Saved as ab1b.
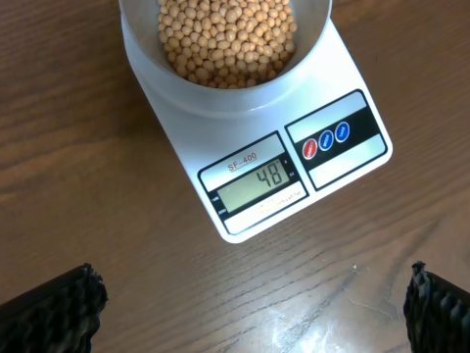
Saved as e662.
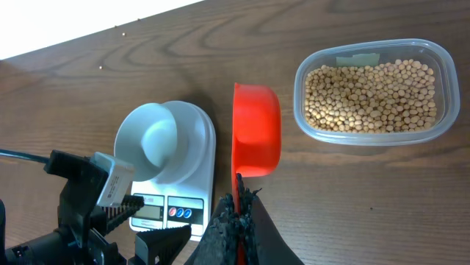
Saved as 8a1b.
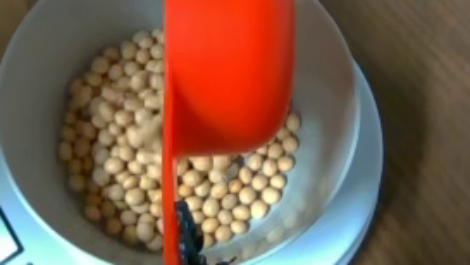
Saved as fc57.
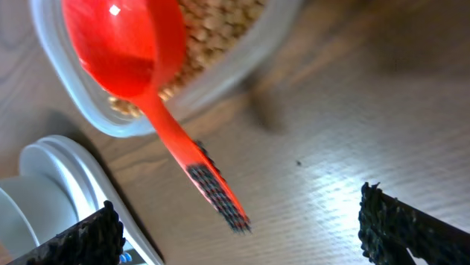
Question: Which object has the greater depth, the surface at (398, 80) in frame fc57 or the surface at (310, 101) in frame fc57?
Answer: The surface at (310, 101) in frame fc57.

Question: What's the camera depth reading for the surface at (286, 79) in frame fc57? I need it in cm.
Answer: 16.6 cm.

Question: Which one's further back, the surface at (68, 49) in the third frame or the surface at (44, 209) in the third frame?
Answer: The surface at (68, 49) in the third frame.

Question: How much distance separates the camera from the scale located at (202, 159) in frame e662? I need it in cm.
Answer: 37.5 cm.

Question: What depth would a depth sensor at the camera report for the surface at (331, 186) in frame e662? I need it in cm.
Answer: 31.8 cm.

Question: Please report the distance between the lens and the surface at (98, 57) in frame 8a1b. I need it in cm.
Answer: 22.2 cm.

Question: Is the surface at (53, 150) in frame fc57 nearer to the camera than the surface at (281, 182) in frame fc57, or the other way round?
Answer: The surface at (281, 182) in frame fc57.

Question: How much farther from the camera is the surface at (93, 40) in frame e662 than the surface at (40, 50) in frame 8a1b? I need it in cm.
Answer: 43.0 cm.

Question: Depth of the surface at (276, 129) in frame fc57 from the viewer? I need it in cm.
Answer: 18.0 cm.

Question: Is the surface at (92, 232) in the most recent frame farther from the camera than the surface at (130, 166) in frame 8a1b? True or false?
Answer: False.

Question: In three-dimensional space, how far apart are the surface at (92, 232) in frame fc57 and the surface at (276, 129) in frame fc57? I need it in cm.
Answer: 13.2 cm.

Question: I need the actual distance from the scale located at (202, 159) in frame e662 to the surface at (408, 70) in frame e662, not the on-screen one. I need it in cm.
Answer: 29.4 cm.

